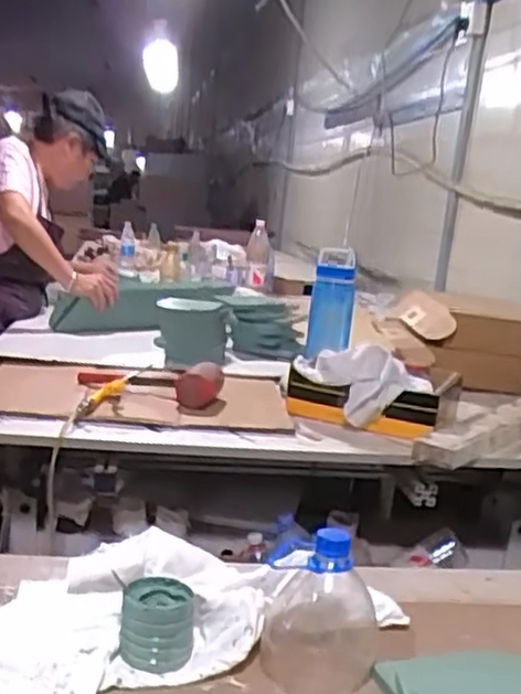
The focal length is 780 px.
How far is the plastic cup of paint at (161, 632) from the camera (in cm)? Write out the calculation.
Edge pixels: (157, 576), (157, 674)
Real size: about 8.9 cm
Apparent size = 674 - 576 = 98 px
Depth = focal length * real size / apparent size = 780 * 8.9 / 98 = 70.8 cm
